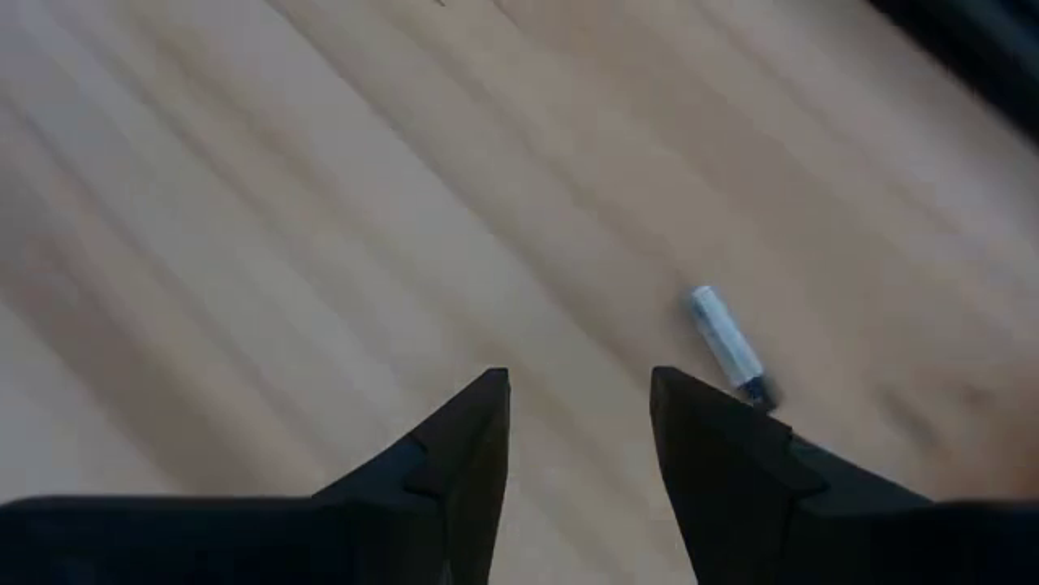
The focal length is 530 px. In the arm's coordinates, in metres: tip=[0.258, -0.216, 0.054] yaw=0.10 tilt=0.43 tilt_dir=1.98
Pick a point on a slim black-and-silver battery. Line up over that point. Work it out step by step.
Slim black-and-silver battery: at (716, 324)
Where the gripper would land: (583, 363)
Error right in the picture ≈ 0.040 m
Error up in the picture ≈ 0.012 m
Picture right, in the arm's axes = (cos(yaw), sin(yaw)) = (cos(0.10), sin(0.10)) = (0.995, 0.100)
Picture up, in the arm's axes = (-sin(yaw), cos(yaw)) = (-0.100, 0.995)
Move = error right · picture right + error up · picture up = 0.040 · (0.995, 0.100) + 0.012 · (-0.100, 0.995) = (0.039, 0.016) m
Goal = tip + move = (0.258, -0.216) + (0.039, 0.016) = (0.297, -0.200) m
Length of the move = √(0.039² + 0.016²) = 0.042 m
Lined up to begin with (within 0.02 m)? 0.042 ≥ 0.02, so no
